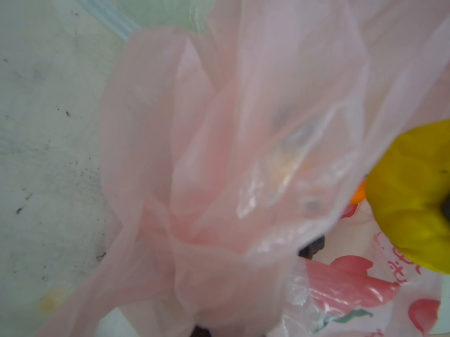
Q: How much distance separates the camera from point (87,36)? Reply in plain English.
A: I'd estimate 0.130 m.
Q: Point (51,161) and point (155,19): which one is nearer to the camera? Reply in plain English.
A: I'd say point (51,161).
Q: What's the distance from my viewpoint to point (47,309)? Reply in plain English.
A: Somewhere near 0.105 m.
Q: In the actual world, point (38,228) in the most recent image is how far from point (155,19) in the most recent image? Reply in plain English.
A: Around 0.162 m, point to point.
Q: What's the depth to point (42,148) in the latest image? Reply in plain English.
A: Approximately 0.112 m.
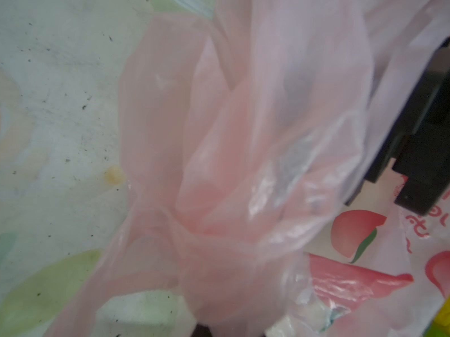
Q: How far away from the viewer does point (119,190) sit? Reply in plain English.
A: 0.137 m, roughly.
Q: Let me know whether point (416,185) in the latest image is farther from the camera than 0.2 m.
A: nope
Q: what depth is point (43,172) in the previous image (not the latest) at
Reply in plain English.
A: Close to 0.110 m.
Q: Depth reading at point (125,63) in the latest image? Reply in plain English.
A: Depth: 0.150 m.
